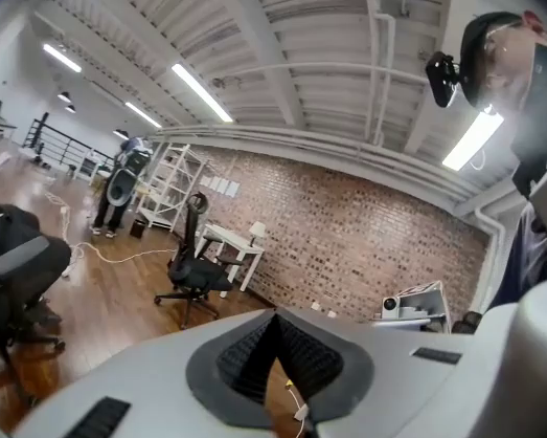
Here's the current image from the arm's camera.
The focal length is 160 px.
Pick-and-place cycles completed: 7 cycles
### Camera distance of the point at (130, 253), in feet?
5

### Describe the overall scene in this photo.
A wide, tilted view shows a workspace with a wooden floor, a brick wall and a white ceiling with exposed beams and pipes. Black office chairs, a white desk with a lamp and a white ladder-like frame stand around the room, and part of a person shows at the upper right. A pale surface and the dark gripper jaws fill the foreground.

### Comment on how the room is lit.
The room is brightly lit by long white tube lights on the ceiling.

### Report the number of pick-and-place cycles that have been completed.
7 cycles have been completed.

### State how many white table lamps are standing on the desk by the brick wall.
There is one white lamp on the desk.

